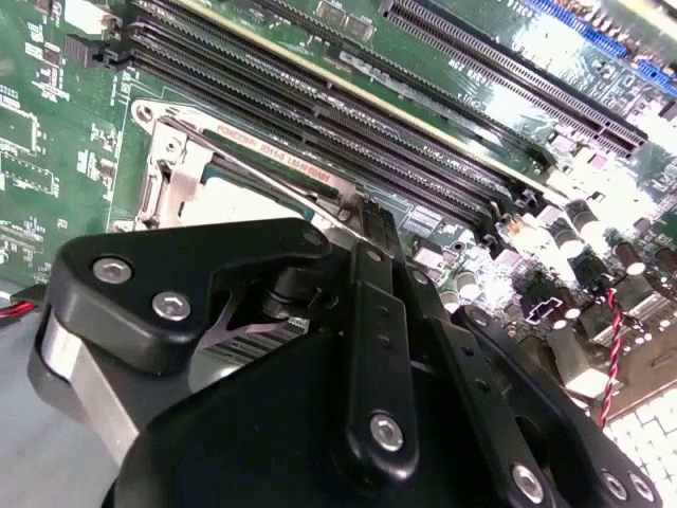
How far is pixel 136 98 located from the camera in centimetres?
14.2

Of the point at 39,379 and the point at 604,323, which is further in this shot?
the point at 604,323

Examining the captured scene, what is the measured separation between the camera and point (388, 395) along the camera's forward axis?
0.070m

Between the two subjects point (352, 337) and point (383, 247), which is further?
point (383, 247)

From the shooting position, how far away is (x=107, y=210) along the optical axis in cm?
17.2

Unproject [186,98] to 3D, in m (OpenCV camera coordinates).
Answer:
(-0.051, -0.052, 0.140)

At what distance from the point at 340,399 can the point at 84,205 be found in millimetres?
153

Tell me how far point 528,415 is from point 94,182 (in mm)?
169

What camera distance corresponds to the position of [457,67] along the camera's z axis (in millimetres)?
127

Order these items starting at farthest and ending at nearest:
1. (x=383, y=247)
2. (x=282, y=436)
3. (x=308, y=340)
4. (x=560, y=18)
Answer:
(x=383, y=247) > (x=560, y=18) > (x=308, y=340) > (x=282, y=436)

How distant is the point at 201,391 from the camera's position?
0.066 m

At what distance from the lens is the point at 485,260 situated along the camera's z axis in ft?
0.559

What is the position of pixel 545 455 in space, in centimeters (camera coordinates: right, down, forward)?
(4.6, 4.5, 9.2)

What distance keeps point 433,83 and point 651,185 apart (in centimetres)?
8.6

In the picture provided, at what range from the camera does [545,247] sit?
0.163 meters

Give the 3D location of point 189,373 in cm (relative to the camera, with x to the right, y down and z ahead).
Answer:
(-2.7, 2.2, 7.5)

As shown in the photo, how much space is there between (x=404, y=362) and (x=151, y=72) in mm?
119

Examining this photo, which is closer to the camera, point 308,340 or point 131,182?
point 308,340

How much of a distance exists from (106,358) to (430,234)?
124mm

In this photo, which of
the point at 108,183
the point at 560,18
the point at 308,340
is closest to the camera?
the point at 308,340

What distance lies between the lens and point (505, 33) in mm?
120

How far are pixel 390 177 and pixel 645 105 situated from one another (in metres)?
0.081

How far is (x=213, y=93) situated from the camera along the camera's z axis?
13.6 cm
